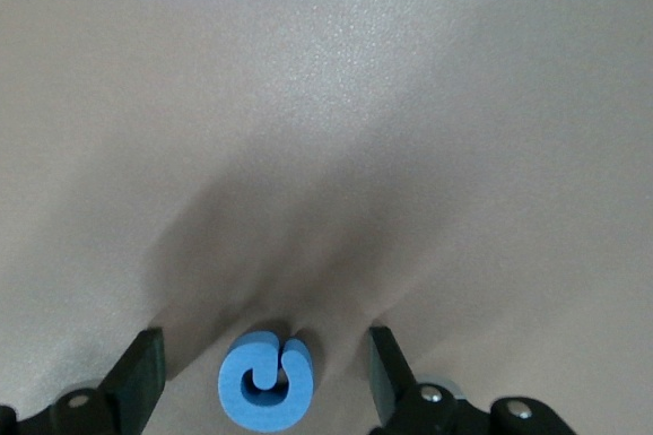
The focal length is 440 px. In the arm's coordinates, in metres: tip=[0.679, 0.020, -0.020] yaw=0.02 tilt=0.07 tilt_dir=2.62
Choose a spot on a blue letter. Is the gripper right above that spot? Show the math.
Blue letter: pixel (267, 381)
Spot straight below the gripper: (265, 342)
Gap right in the image ~ 0.003 m
Gap up in the image ~ -0.004 m
Image right, in the arm's axes = (cos(yaw), sin(yaw)) = (cos(0.02), sin(0.02)) = (1.000, 0.020)
Image up, in the arm's axes = (-sin(yaw), cos(yaw)) = (-0.020, 1.000)
Move = gap right * image right + gap up * image up = 0.003 * (1.000, 0.020) + (-0.004) * (-0.020, 1.000) = (0.003, -0.004) m
Target = tip + move = (0.679, 0.020) + (0.003, -0.004) = (0.682, 0.016) m
Length of the move = sqrt(0.003**2 + (-0.004)**2) = 0.005 m
Lined up (within 0.02 m)? 0.005 < 0.02, so yes
